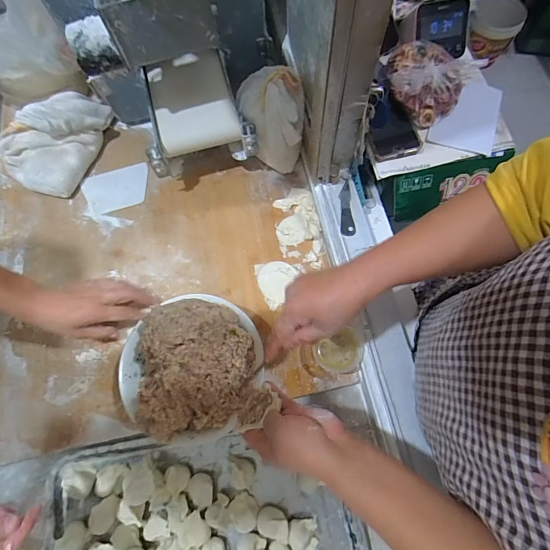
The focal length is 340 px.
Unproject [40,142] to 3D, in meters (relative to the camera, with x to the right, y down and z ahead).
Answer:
(-0.411, -0.231, 0.596)

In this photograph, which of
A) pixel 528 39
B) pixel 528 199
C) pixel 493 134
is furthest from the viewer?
pixel 528 39

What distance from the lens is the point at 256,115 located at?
1.800 ft

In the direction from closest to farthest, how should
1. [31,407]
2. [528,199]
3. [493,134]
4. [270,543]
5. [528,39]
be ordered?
[528,199], [270,543], [31,407], [493,134], [528,39]

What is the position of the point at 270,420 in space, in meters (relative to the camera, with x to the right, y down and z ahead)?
(-0.005, 0.160, 0.371)

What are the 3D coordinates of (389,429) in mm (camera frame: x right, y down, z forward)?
(156, 211, 458)

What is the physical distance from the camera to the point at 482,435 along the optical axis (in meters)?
0.268

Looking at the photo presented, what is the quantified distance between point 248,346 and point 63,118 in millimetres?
516

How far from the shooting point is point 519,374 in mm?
240

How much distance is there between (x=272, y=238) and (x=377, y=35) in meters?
0.316

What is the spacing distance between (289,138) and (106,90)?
13.36 inches

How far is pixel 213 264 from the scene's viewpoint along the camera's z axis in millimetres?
578

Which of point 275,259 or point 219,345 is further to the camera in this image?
point 275,259

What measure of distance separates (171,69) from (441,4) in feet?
1.558

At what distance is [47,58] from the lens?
55.4cm

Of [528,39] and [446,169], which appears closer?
[446,169]

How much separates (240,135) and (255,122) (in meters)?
0.031

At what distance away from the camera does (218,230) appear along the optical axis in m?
0.601

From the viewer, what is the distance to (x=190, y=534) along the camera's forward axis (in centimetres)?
45.0

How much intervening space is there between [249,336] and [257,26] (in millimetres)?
501

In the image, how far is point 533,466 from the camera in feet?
0.702

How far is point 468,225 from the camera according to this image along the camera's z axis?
1.108 ft
